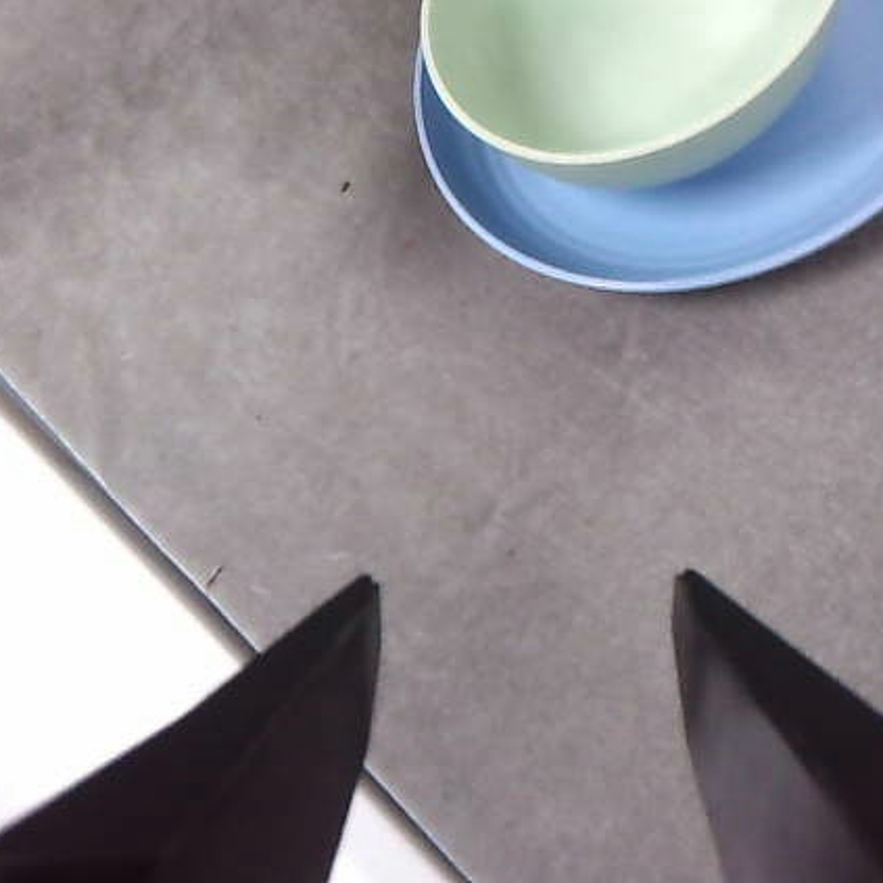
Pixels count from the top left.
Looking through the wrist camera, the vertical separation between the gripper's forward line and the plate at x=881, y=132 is 0.037 m up.
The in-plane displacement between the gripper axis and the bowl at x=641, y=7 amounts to 0.044 m right and 0.074 m up.
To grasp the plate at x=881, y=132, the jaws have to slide right.
